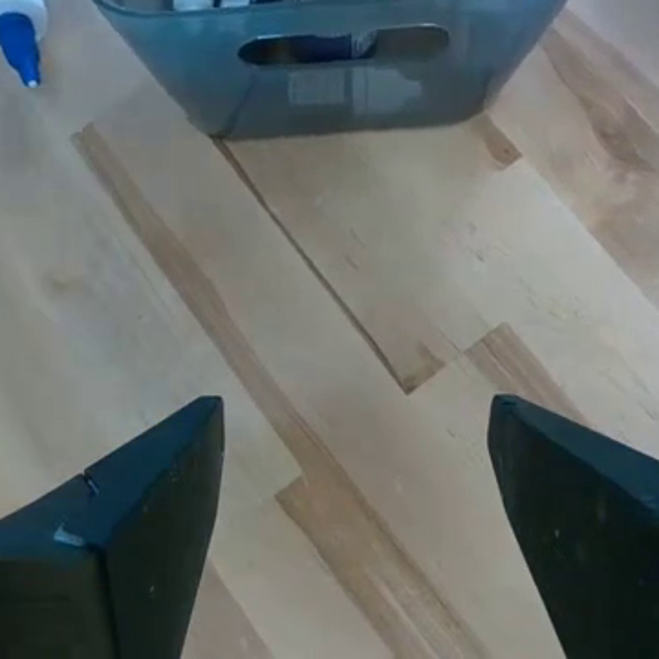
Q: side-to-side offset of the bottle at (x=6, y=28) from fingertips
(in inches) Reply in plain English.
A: To line the gripper up with the bottle at (x=6, y=28), it needs to move 4.8 inches to the left.
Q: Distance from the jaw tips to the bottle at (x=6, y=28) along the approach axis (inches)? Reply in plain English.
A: The remaining forward travel before the fingers are even with the bottle at (x=6, y=28) is 5.6 inches.
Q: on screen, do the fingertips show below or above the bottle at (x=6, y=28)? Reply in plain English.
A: In the photo, the fingertips are below the bottle at (x=6, y=28).
